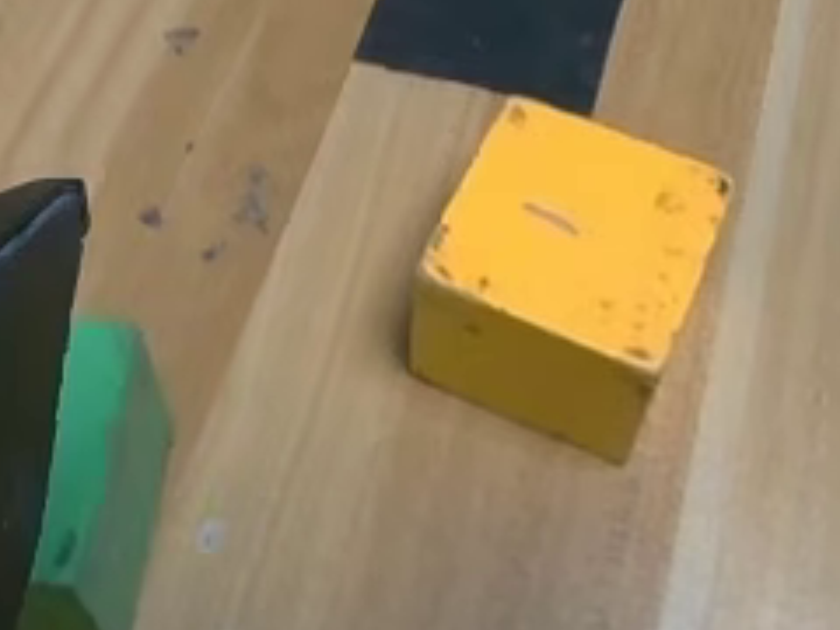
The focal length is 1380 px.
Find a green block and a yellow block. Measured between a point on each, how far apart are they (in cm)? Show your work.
Green block: at (110, 463), depth ≈ 18.9 cm
Yellow block: at (561, 271), depth ≈ 20.6 cm
Gap in the image plane ≈ 6.9 cm
Depth gap = 20.6 − 18.9 = 1.7 cm
Straight-line distance = √(gap in the image plane² + depth gap²) = √(6.9² + 1.7²) = 7.1 cm
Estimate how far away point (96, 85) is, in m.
0.272
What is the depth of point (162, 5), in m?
0.283
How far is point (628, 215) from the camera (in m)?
0.211
